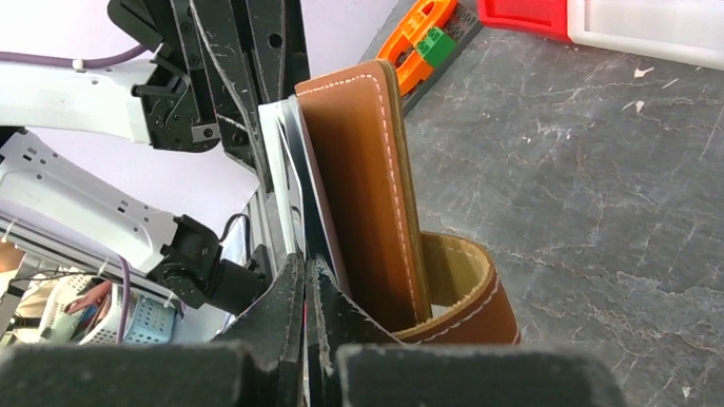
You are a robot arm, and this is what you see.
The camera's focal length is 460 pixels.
Prompt: can u tell if the white bin located at (627, 19) is left or right of gripper
Response: Right

Prompt: How far apart sideways are the gripper tips and the brown leather located at (413, 269), and in what direction?
Response: 0.034 metres to the right

Prompt: Would the hand remain short of the white bin located at (627, 19) following a 0.4 metres forward move along its axis? Return a boolean.
Response: False

